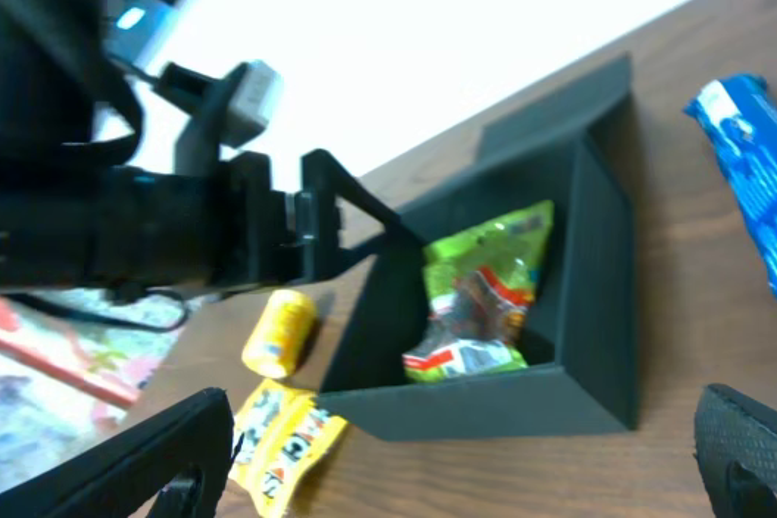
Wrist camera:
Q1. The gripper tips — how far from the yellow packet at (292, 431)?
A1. Roughly 14.9 inches

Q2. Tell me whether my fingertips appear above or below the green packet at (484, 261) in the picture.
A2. Below

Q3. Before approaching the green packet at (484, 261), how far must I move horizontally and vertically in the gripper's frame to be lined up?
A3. Right: 0.8 inches, down: 3.5 inches

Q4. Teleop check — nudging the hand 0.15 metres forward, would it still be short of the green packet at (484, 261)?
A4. Yes

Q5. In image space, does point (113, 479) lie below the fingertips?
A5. Yes

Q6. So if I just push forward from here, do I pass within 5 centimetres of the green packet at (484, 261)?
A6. No

